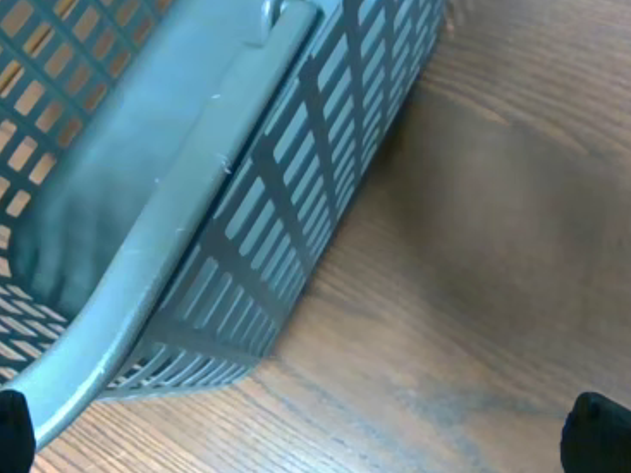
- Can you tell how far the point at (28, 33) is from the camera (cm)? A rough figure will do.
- 38 cm.
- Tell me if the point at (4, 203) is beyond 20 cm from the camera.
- Yes.
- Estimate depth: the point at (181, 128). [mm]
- 452 mm.
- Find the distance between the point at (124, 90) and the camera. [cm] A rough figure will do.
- 47 cm.
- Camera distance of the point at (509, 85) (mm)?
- 445 mm.
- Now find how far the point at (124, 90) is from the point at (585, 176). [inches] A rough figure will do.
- 15 in.
